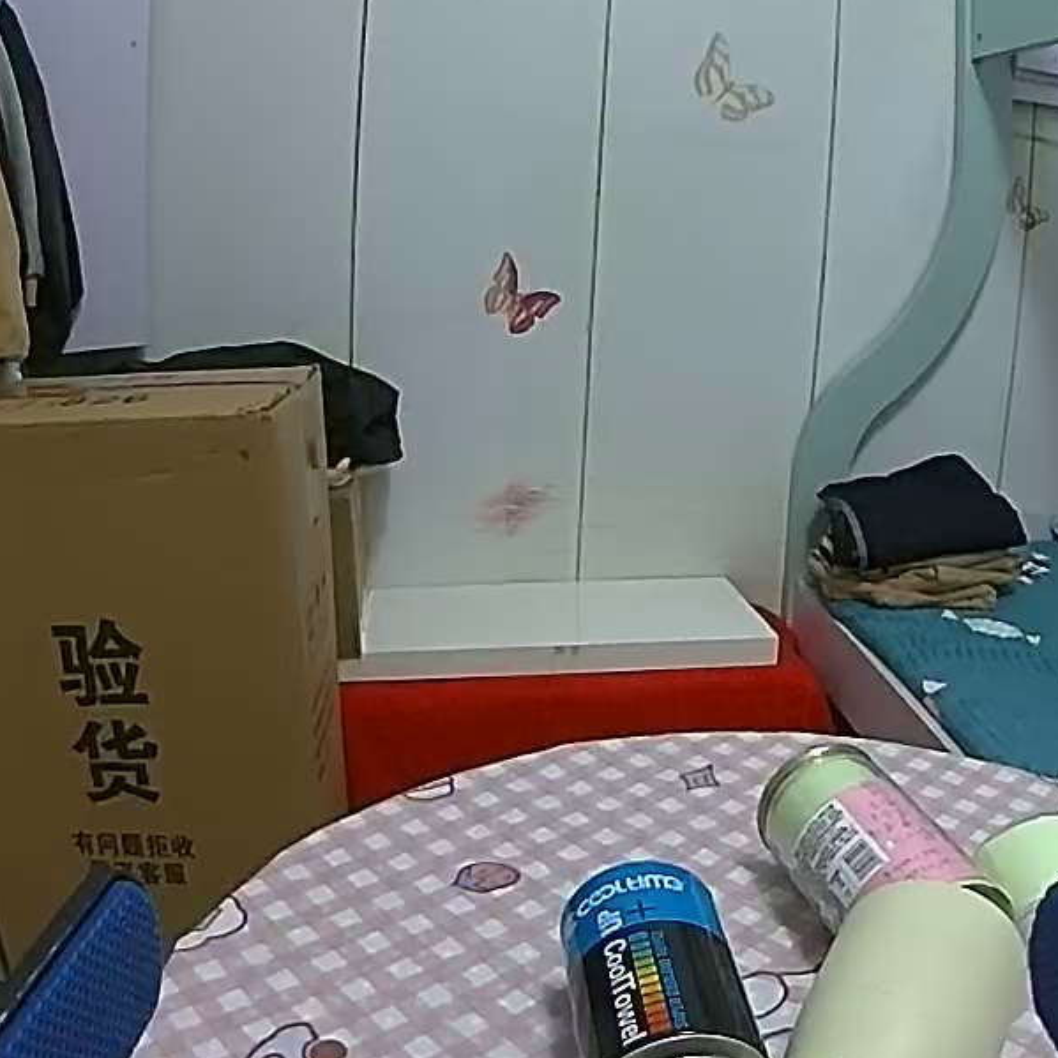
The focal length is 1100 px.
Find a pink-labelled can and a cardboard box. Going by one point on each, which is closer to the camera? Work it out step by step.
Pink-labelled can: at (838, 816), depth ≈ 48.2 cm
Cardboard box: at (122, 546), depth ≈ 109.6 cm
Comparison: 48.2 < 109.6
Answer: pink-labelled can
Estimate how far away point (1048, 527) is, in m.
2.065
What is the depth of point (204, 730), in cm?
118.1
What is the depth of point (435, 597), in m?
1.878
